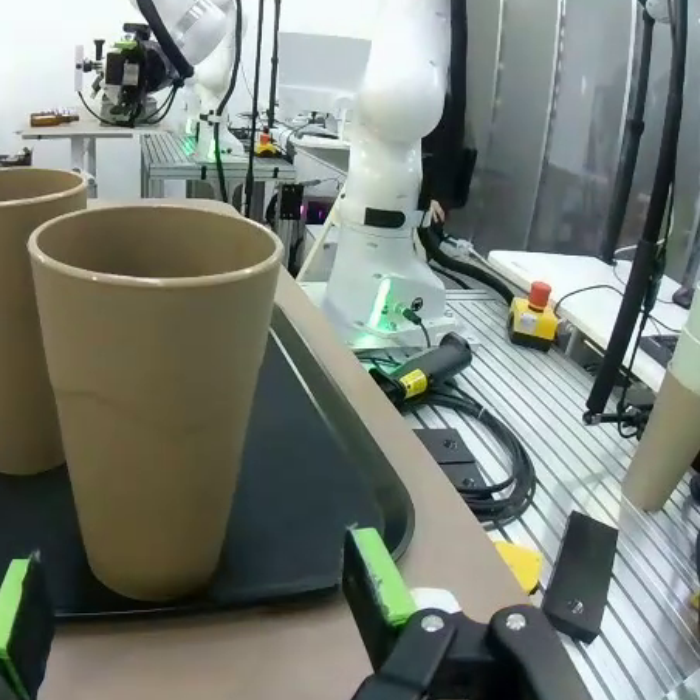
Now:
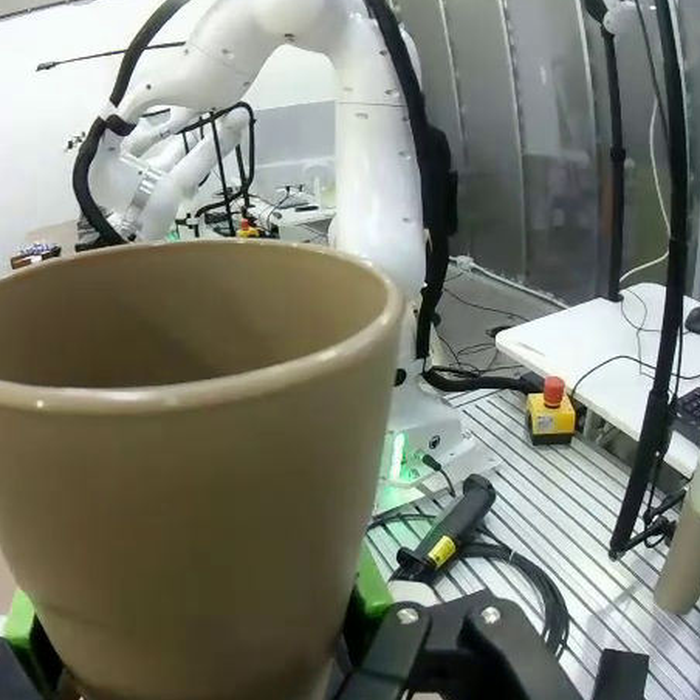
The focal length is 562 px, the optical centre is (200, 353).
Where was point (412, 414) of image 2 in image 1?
[401, 267]
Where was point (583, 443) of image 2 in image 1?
[560, 356]
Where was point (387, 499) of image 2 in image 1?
[361, 341]
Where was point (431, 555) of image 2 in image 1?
[402, 380]
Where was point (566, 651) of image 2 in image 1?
[531, 506]
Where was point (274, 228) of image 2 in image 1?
[291, 147]
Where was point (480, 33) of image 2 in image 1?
[532, 35]
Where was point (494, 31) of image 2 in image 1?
[546, 36]
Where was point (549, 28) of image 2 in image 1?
[598, 45]
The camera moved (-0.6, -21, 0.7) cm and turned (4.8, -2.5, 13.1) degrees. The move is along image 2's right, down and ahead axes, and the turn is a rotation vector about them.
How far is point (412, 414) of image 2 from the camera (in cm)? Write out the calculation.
In image 1: (401, 267)
Lens distortion: too large to triangulate
Depth ≈ 74.1 cm
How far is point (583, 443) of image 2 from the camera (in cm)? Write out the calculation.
In image 1: (560, 356)
Lens distortion: too large to triangulate
Depth ≈ 74.0 cm
